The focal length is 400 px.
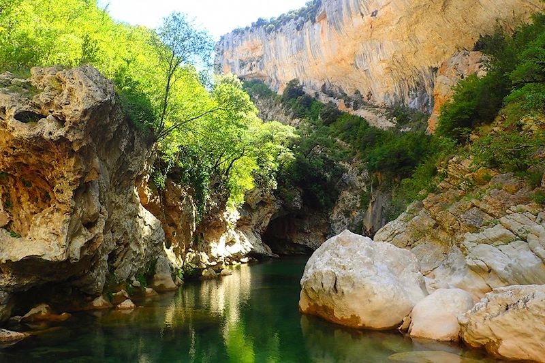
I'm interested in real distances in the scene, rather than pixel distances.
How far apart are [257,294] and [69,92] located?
11800mm

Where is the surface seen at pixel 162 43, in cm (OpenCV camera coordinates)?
(-562, -706, 2019)

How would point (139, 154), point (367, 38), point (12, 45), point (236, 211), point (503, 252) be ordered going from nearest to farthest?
point (503, 252), point (12, 45), point (139, 154), point (236, 211), point (367, 38)

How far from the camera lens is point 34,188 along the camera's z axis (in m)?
12.9

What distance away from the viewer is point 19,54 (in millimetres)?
14508

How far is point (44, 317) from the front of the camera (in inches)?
520

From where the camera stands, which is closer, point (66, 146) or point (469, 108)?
point (66, 146)

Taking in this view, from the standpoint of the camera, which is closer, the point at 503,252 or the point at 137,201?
the point at 503,252

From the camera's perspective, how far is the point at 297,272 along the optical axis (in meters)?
27.3

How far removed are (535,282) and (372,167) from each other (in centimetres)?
2675

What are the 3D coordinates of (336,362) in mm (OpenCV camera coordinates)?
(1540, 4335, 9453)

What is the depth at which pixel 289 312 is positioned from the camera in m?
14.9

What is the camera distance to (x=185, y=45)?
20.4 metres

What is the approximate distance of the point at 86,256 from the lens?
45.1 feet

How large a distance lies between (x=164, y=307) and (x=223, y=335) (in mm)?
4658

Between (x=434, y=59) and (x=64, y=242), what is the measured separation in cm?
3786

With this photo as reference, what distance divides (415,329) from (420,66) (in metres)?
36.3

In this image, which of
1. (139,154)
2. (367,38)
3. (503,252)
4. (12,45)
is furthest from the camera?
(367,38)

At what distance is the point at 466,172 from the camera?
17.7 m

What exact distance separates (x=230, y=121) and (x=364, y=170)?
92.7 ft

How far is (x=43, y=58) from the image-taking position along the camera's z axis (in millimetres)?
15578

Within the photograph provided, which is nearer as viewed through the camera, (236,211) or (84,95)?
(84,95)

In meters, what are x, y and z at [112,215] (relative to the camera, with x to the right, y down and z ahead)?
(-6.76, 1.43, 16.64)
